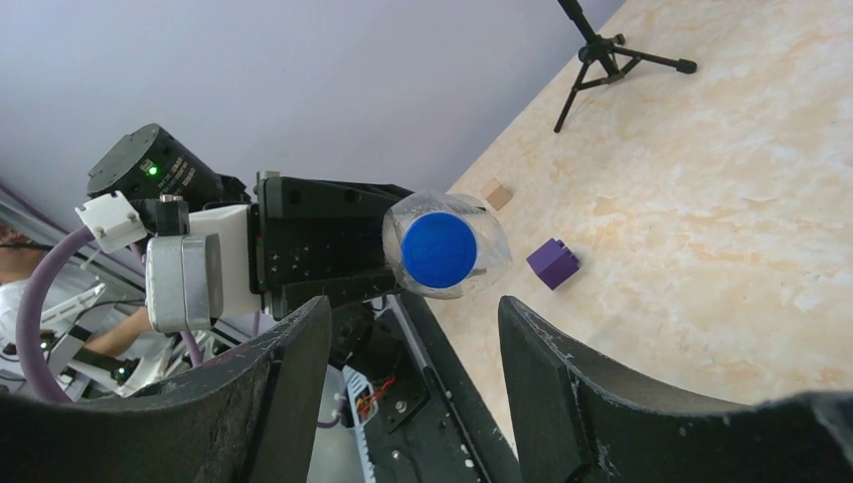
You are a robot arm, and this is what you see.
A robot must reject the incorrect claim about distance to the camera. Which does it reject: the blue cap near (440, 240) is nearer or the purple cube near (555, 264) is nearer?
The purple cube is nearer.
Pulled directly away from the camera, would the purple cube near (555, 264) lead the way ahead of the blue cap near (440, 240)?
Yes.
